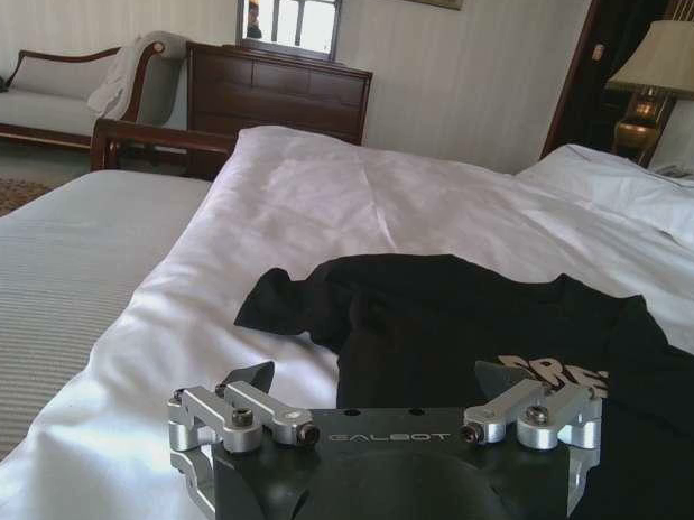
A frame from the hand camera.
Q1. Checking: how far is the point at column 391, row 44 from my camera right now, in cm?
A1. 323.5

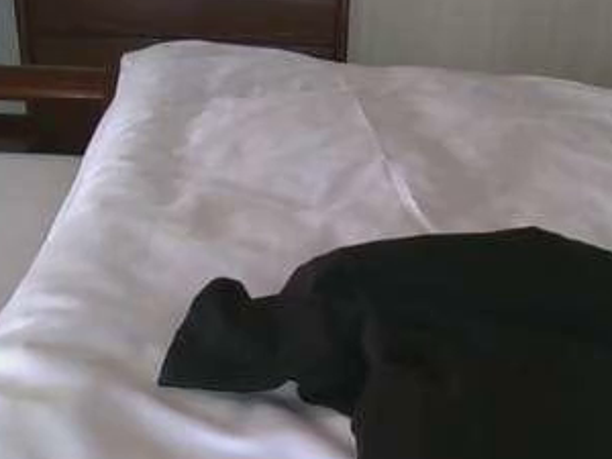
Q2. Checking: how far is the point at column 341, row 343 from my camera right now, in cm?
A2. 41.4

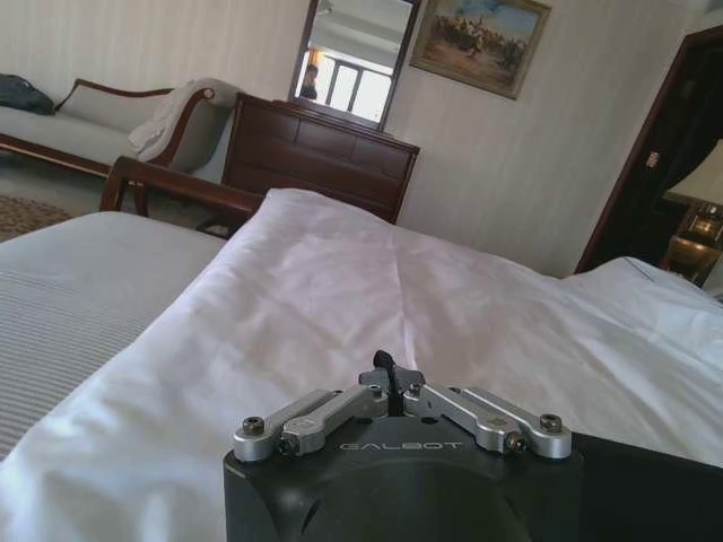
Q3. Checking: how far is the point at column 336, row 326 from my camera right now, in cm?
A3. 59.5

